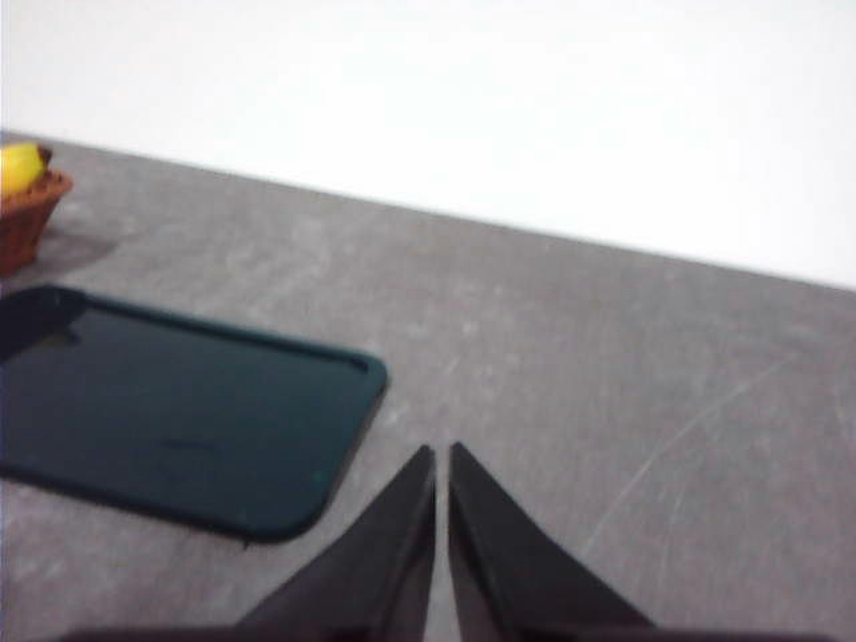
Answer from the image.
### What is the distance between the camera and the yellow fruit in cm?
43.6 cm

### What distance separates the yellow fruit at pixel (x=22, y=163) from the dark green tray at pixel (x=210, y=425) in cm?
26.7 cm

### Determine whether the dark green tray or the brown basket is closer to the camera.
the dark green tray

